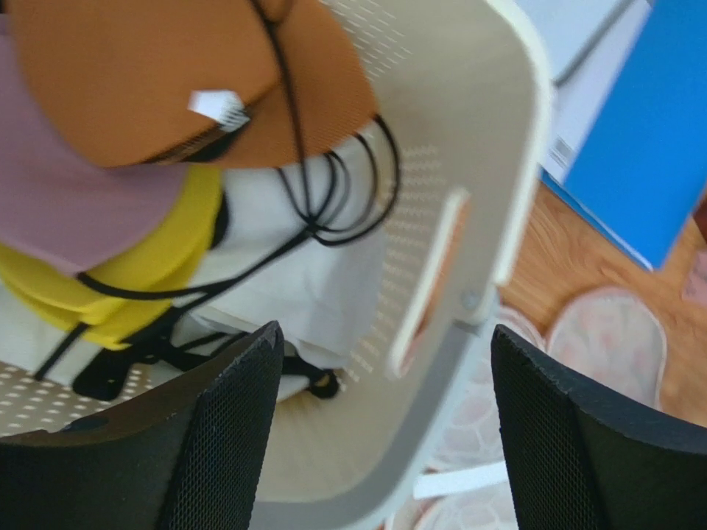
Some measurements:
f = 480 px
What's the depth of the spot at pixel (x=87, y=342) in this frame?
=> about 25.8 cm
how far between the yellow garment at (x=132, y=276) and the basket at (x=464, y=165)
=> about 18.7 cm
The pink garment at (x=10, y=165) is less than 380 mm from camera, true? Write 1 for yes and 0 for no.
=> 1
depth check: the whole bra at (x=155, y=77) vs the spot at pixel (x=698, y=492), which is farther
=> the whole bra at (x=155, y=77)
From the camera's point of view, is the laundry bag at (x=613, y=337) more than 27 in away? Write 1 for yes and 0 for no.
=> 0
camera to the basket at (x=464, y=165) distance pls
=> about 27.8 cm
